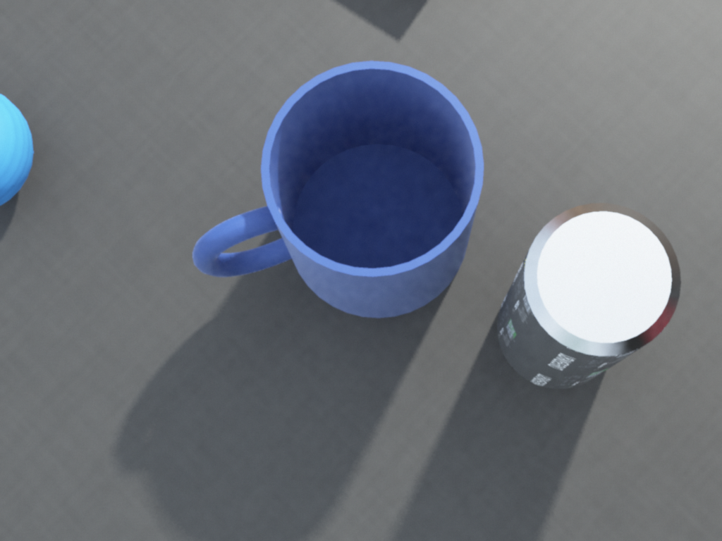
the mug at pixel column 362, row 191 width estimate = 8.1 centimeters
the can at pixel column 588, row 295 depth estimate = 42.1 centimeters
